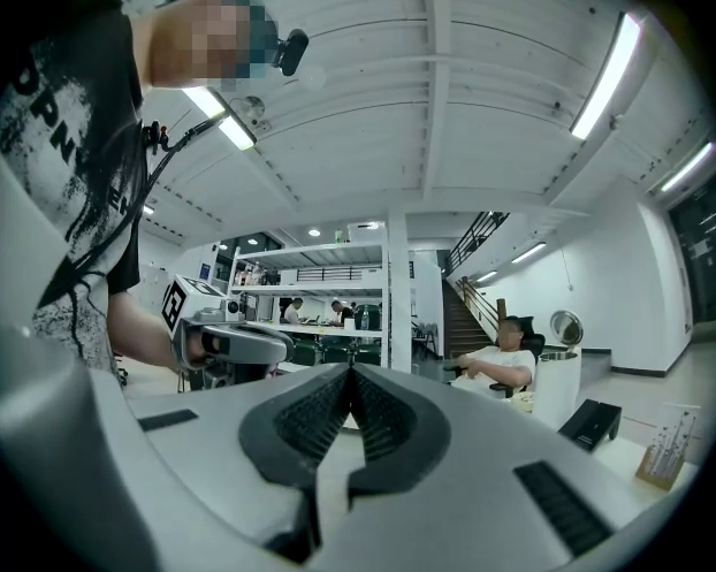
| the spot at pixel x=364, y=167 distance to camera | 1.9 metres |
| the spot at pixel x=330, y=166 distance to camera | 1.8 metres |
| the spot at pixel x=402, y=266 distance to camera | 2.0 metres |
